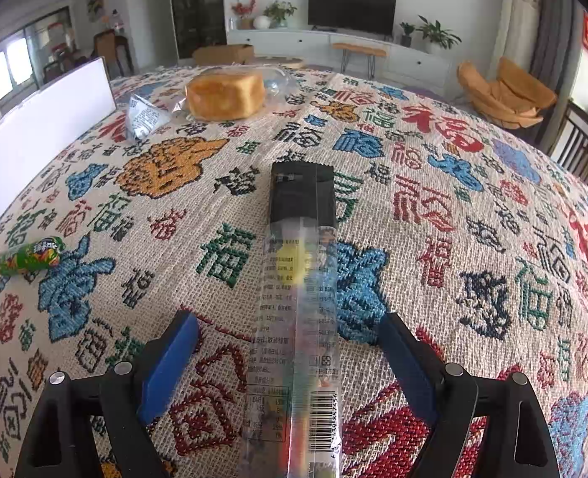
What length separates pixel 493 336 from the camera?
10.7cm

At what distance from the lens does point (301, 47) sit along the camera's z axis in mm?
2077

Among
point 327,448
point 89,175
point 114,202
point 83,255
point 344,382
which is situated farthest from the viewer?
point 89,175

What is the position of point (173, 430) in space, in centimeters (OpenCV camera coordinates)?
(-5.1, 8.2, 7.9)

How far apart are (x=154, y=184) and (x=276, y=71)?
170mm

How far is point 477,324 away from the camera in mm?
113

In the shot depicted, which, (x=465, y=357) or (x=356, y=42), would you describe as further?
(x=356, y=42)

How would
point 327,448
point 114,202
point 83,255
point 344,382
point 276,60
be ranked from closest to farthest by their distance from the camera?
point 327,448 < point 344,382 < point 83,255 < point 114,202 < point 276,60

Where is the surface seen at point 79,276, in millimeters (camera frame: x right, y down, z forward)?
(-140, 24, 124)

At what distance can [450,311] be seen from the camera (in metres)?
0.119

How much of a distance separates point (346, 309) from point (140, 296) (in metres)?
0.108

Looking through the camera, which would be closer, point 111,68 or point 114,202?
point 114,202

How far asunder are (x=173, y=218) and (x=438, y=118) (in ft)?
1.109

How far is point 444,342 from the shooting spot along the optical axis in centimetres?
10.8

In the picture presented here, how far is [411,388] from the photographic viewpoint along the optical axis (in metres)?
0.071

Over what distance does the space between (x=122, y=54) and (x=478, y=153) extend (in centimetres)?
449.3

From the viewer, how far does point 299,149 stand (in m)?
0.208

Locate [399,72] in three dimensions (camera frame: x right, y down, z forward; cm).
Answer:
(101.2, -158.0, 193.2)

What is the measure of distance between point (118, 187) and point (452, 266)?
0.836ft

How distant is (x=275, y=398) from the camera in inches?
3.46

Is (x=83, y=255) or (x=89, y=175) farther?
(x=89, y=175)

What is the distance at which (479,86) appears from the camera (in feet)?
3.877

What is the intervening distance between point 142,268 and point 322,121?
0.700ft
